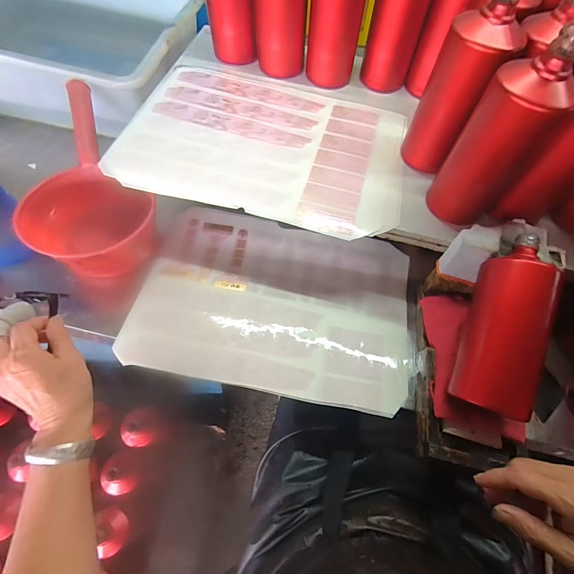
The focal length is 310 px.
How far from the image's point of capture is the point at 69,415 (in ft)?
1.069

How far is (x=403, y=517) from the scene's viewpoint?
37.6 cm

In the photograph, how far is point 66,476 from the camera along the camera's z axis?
305 mm

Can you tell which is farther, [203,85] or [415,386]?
[203,85]

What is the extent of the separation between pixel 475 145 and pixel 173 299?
431mm

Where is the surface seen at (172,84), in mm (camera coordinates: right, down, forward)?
(-189, -337, 533)

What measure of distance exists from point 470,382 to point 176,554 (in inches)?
31.24

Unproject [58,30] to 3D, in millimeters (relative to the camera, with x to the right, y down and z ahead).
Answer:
(-566, -640, 815)

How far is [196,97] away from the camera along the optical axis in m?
0.519

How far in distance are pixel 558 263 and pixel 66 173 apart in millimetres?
686

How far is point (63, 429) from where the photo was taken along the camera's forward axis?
321mm

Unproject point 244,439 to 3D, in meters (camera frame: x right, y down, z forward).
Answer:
(-0.111, 0.414, 0.845)

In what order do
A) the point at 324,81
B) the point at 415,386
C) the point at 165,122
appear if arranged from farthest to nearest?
the point at 324,81 → the point at 165,122 → the point at 415,386

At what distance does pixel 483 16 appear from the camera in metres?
0.316

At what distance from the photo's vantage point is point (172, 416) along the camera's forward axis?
84.2 cm

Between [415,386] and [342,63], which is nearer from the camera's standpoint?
[415,386]

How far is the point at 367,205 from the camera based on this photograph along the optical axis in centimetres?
42.2

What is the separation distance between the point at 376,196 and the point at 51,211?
471 millimetres

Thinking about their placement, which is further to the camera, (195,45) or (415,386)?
(195,45)

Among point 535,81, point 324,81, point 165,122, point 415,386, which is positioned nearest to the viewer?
point 535,81

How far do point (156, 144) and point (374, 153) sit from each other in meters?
0.323

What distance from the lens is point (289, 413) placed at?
49.6cm

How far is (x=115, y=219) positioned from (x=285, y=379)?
389 millimetres
